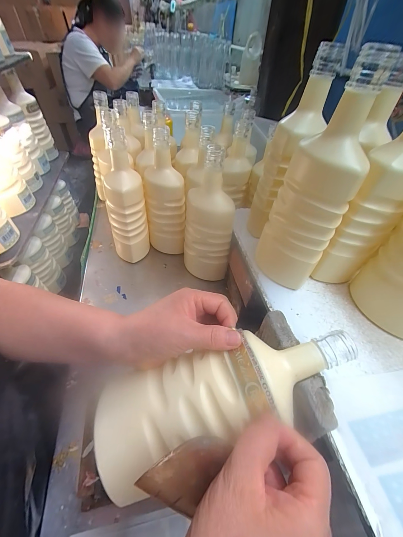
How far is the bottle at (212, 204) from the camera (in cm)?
44.2
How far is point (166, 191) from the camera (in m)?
0.455
